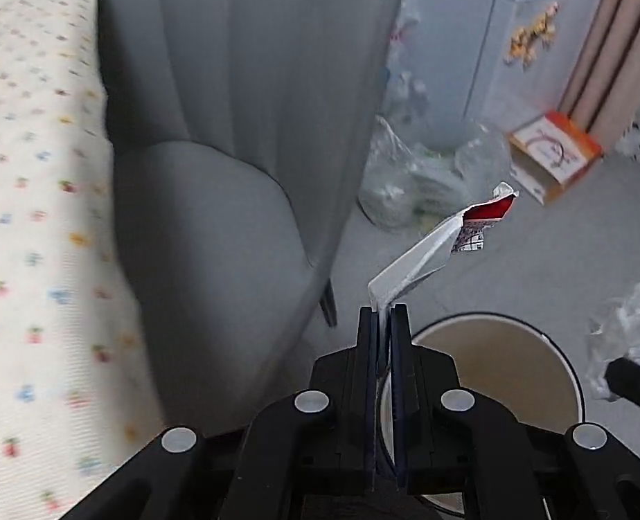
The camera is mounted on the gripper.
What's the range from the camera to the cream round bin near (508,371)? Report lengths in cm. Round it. The camera is 54 centimetres from the cream round bin near (508,371).
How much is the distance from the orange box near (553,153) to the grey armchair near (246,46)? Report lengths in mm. They're about 934 millimetres apart.
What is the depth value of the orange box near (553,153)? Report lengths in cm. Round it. Close to 102 centimetres.
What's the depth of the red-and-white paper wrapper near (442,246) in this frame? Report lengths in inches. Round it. 5 inches, roughly.
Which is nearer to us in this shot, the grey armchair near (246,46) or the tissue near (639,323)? That would be the tissue.
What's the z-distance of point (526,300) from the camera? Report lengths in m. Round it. 0.92 metres from the camera.
